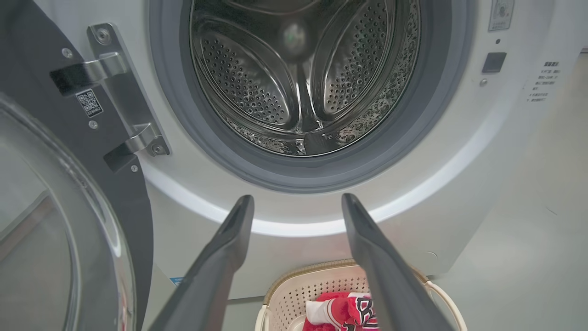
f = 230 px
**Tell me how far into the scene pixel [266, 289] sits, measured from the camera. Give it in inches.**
16.8

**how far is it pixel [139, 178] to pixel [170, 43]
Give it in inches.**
5.2

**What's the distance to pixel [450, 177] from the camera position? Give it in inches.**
11.0

